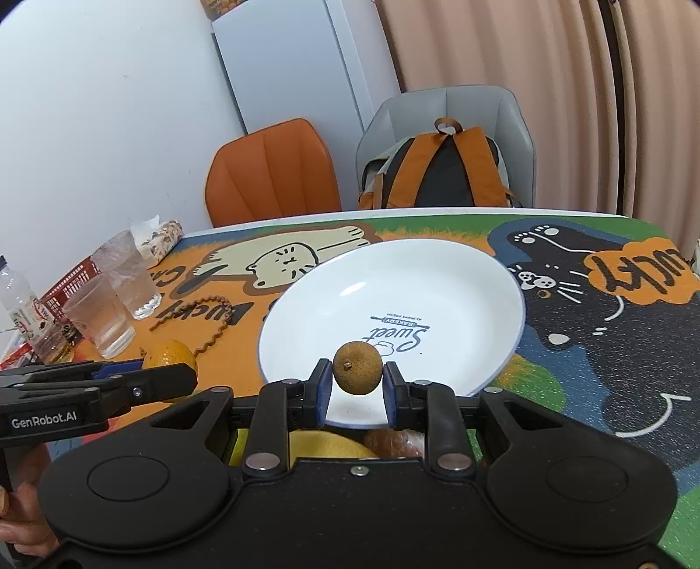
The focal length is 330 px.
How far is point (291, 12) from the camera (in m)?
0.798
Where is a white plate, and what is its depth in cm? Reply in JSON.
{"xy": [438, 307], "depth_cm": 27.8}
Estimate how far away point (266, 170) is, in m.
1.087
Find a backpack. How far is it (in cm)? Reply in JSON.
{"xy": [438, 168], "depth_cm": 67.0}
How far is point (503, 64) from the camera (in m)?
1.023
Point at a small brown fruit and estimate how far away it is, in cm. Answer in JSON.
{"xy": [358, 360], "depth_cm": 13.4}
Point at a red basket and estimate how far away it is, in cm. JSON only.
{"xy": [83, 271], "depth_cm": 60.5}
